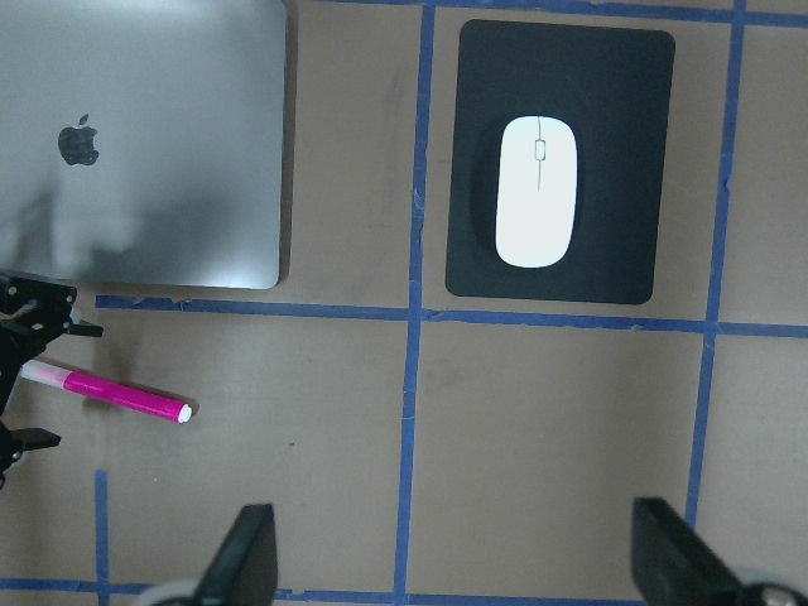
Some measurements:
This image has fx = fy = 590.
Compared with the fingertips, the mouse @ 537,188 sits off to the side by 84 mm right.
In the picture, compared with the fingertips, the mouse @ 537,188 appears higher.
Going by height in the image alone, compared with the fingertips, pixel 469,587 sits lower.
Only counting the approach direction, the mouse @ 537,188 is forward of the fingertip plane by 288 mm.
